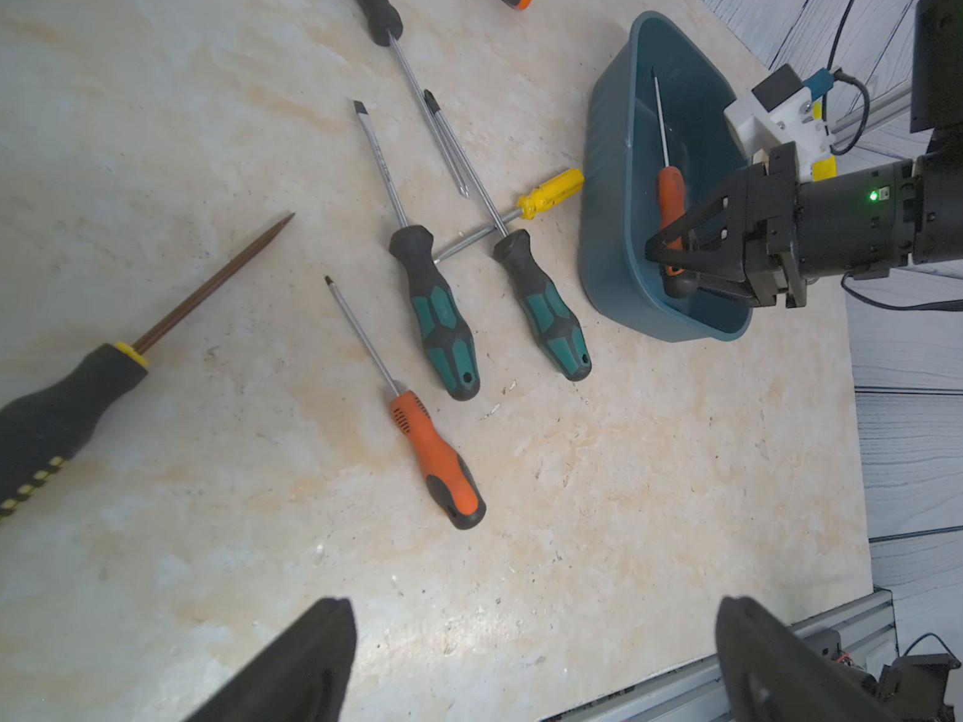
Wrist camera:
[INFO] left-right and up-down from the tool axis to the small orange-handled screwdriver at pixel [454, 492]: left: 38 mm, then down: 75 mm
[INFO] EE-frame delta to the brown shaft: left: 132 mm, then up: 50 mm, then forward: 156 mm
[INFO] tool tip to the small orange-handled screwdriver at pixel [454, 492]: 145 mm
